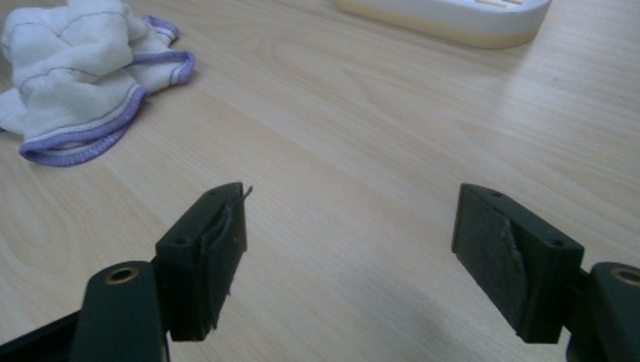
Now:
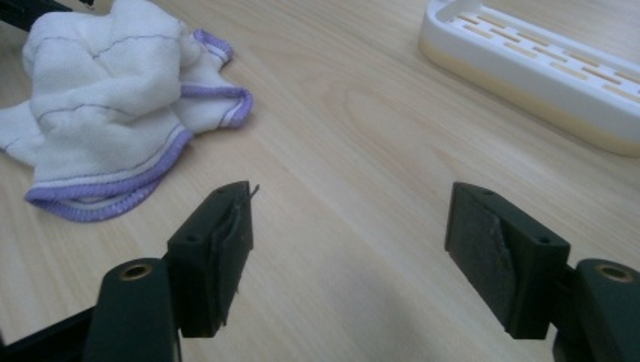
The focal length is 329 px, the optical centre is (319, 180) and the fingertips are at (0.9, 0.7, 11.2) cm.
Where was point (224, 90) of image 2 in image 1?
[169, 54]
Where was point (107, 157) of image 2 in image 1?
[80, 109]
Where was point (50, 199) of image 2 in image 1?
[39, 150]
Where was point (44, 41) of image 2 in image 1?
[16, 27]
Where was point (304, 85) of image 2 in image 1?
[238, 45]
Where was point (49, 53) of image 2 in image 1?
[20, 35]
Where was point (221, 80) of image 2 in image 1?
[167, 48]
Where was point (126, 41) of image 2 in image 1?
[80, 19]
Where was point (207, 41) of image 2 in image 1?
[155, 24]
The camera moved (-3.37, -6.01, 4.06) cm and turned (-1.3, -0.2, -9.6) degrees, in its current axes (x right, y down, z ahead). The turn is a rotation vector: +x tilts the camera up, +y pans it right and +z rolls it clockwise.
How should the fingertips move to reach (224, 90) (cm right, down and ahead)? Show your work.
Match in image 1: (169, 54)
Lens distortion: small
Corrected for the turn = (169, 54) rotated by (1.3, 0.2, 9.6) degrees = (193, 22)
Shift in y = 22 - 90 = -68 px
Pixels from centre = 22 - 180 = -158 px
Depth = (focal length · move down - pixels from centre · move ahead) / shift = (329 · (-6.01) - (-158) · 4.06) / (-68) = (-1977.29 - (-641.48)) / (-68) = -1335.81 / (-68) = 19.6 cm
Right of the camera = (x - centre x) · depth / focal length = (224 - 319) · 19.6 / 329 = -5.7 cm
Down from the camera = (y - centre y) · depth / focal length = (90 - 180) · 19.6 / 329 = -5.4 cm
From the fingertips = (right, down, depth) - fingertips = (-5.7, -5.4, 19.6) - (0.9, 0.7, 11.2) = (-6.6, -6.1, 8.4) cm
Between the fingers? no
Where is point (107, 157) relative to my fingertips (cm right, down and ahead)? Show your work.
Match in image 1: (80, 109)
Lens distortion: small
Corrected for the turn = (80, 109) rotated by (1.3, 0.2, 9.6) degrees = (96, 62)
Shift in y = 62 - 157 = -95 px
Pixels from centre = 62 - 180 = -118 px
Depth = (focal length · move down - pixels from centre · move ahead) / shift = (329 · (-6.01) - (-118) · 4.06) / (-95) = (-1977.29 - (-479.08)) / (-95) = -1498.21 / (-95) = 15.8 cm
Right of the camera = (x - centre x) · depth / focal length = (107 - 319) · 15.8 / 329 = -10.2 cm
Down from the camera = (y - centre y) · depth / focal length = (157 - 180) · 15.8 / 329 = -1.1 cm
From the fingertips = (right, down, depth) - fingertips = (-10.2, -1.1, 15.8) - (0.9, 0.7, 11.2) = (-11.1, -1.8, 4.6) cm
Between the fingers? no
